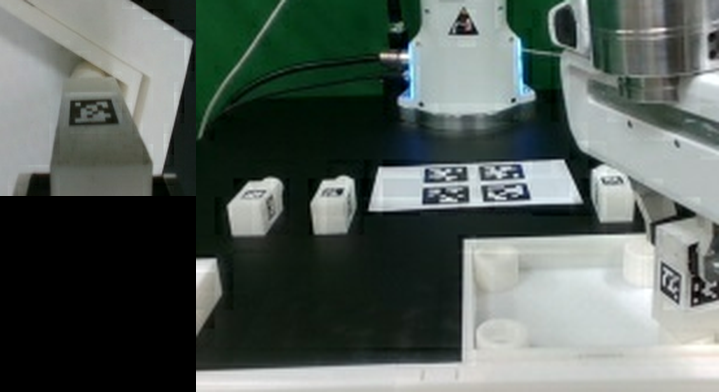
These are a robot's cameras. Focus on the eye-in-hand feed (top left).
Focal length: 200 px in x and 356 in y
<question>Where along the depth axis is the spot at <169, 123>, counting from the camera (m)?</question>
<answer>0.132m</answer>
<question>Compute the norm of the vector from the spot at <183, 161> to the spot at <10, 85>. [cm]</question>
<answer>13.5cm</answer>
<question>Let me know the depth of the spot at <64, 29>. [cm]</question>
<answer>11.7cm</answer>
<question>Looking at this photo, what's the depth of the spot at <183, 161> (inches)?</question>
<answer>6.6in</answer>
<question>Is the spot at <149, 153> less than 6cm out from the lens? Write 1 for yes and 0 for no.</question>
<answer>0</answer>
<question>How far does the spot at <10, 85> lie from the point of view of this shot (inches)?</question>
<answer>5.6in</answer>
